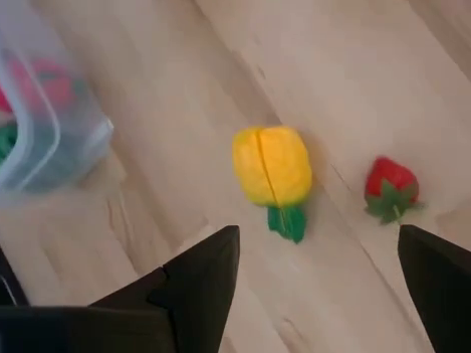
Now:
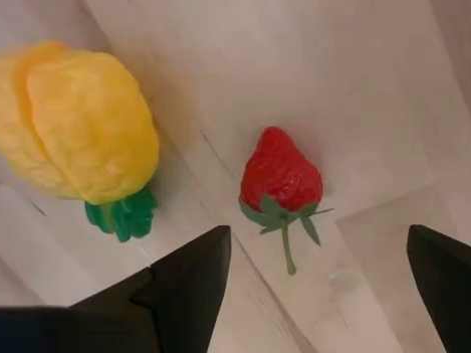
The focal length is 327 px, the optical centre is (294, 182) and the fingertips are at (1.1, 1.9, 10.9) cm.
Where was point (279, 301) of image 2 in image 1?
[398, 299]
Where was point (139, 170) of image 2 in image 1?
[303, 182]
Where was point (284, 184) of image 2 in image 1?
[393, 175]
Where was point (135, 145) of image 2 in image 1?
[302, 168]
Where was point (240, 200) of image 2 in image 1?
[366, 194]
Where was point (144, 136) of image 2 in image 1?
[305, 166]
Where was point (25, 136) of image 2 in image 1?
[258, 160]
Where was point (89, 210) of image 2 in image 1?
[271, 215]
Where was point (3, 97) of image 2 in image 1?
[251, 144]
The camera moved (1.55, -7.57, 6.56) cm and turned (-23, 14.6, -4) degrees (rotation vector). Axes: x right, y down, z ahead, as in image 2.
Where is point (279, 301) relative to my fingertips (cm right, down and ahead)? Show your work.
Same point in image 1: (398, 299)
Lens distortion: small
With the camera's turn undone = (398, 299) rotated by (23, -14.6, 4) degrees = (304, 164)
Disparity in y = 164 - 301 = -137 px
Pixels from centre = 164 - 182 = -18 px
Depth = (focal length · move down - pixels from centre · move ahead) / disparity = (327 · (-7.57) - (-18) · 6.56) / (-137) = (-2475.39 - (-118.08)) / (-137) = -2357.31 / (-137) = 17.2 cm
Right of the camera = (x - centre x) · depth / focal length = (279 - 294) · 17.2 / 327 = -0.8 cm
Down from the camera = (y - centre y) · depth / focal length = (301 - 182) · 17.2 / 327 = 6.3 cm
Offset = (right, down, depth) - fingertips = (-0.8, 6.3, 17.2) - (1.1, 1.9, 10.9) = (-1.9, 4.4, 6.3) cm
Would the fingertips close on that exact spot? no
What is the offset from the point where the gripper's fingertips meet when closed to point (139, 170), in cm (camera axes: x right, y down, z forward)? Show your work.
Same point in image 1: (303, 182)
Lens distortion: small
With the camera's turn undone = (303, 182) rotated by (23, -14.6, 4) degrees = (219, 38)
Disparity in y = 38 - 170 = -132 px
Pixels from centre = 38 - 182 = -144 px
Depth = (focal length · move down - pixels from centre · move ahead) / disparity = (327 · (-7.57) - (-144) · 6.56) / (-132) = (-2475.39 - (-944.64)) / (-132) = -1530.75 / (-132) = 11.6 cm
Right of the camera = (x - centre x) · depth / focal length = (139 - 294) · 11.6 / 327 = -5.5 cm
Down from the camera = (y - centre y) · depth / focal length = (170 - 182) · 11.6 / 327 = -0.4 cm
Offset = (right, down, depth) - fingertips = (-5.5, -0.4, 11.6) - (1.1, 1.9, 10.9) = (-6.6, -2.3, 0.7) cm
Would the fingertips close on that exact spot? no
